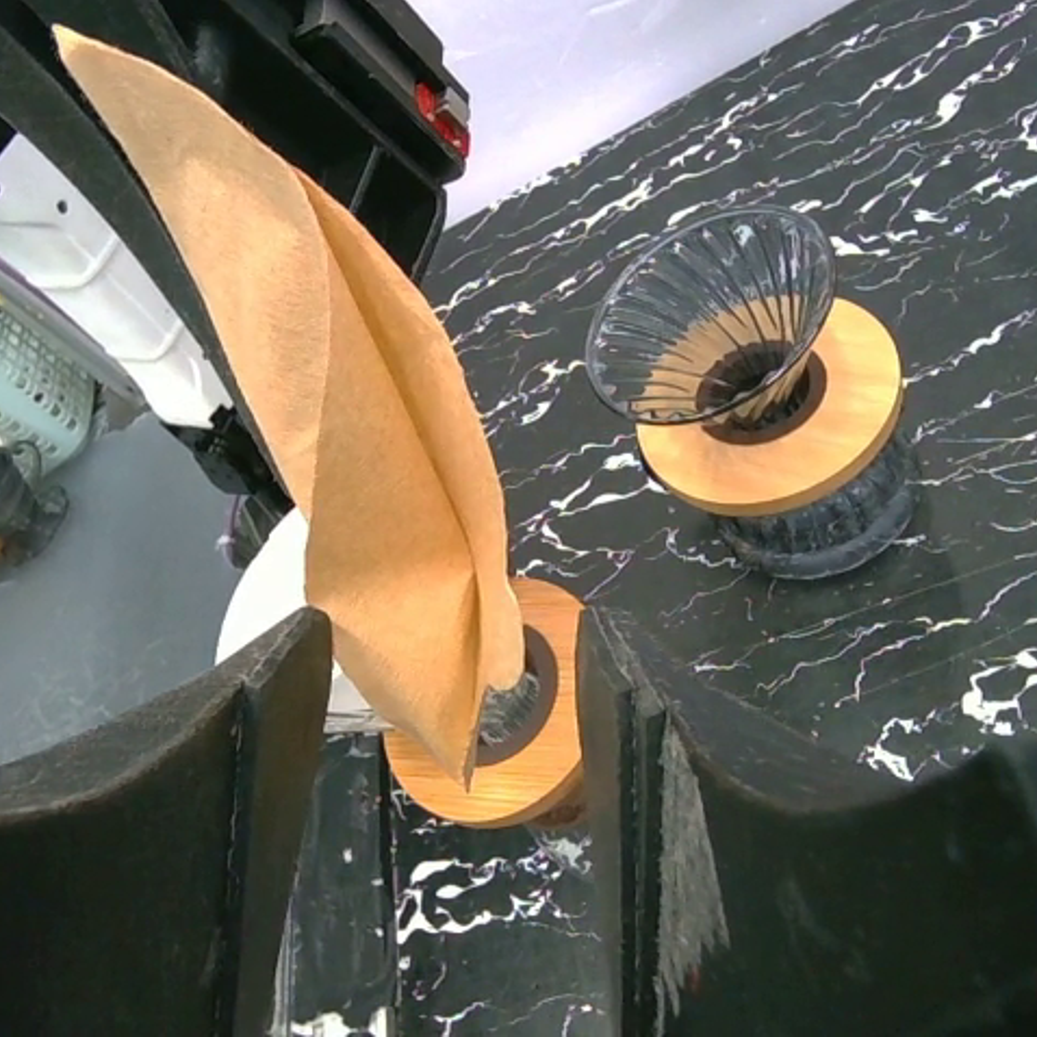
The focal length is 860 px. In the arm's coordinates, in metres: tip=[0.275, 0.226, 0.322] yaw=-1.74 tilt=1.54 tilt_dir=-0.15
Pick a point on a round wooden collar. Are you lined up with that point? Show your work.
Round wooden collar: at (769, 474)
Where the gripper would land, going straight down: (802, 942)
Gap right in the image ≈ 0.044 m, after correcting for the viewing angle (in raw pixels, the point is left of the landing spot)
Gap up in the image ≈ 0.163 m
Image right, in the arm's axes = (cos(yaw), sin(yaw)) = (cos(-1.74), sin(-1.74)) = (-0.168, -0.986)
Image up, in the arm's axes = (-sin(yaw), cos(yaw)) = (0.986, -0.168)
Move = gap right × image right + gap up × image up = 0.044 × (-0.168, -0.986) + 0.163 × (0.986, -0.168) = (0.153, -0.071) m
New position = tip + move = (0.275, 0.226) + (0.153, -0.071) = (0.428, 0.155) m
Distance to move = √(0.153² + (-0.071)²) = 0.169 m
Lined up (within 0.02 m)? 0.169 ≥ 0.02, so no
